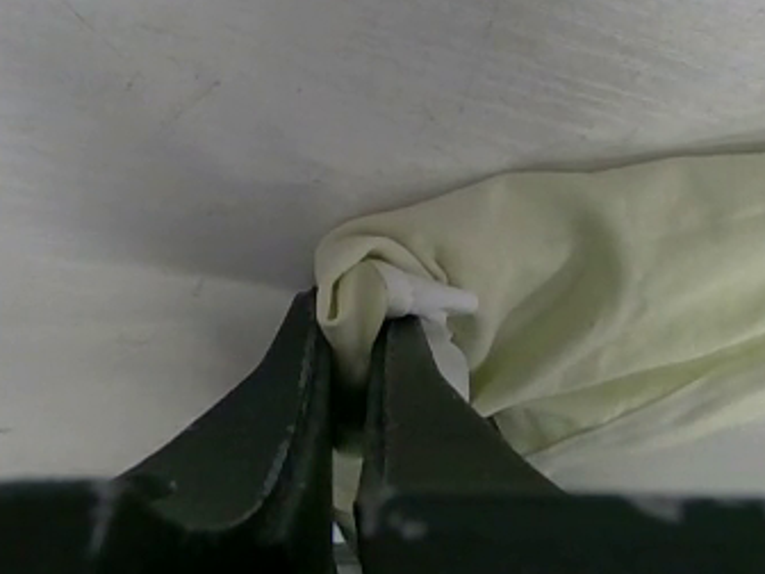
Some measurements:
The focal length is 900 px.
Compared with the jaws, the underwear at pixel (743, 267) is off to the right.
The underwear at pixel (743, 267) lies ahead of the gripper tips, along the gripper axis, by 0.4 in.
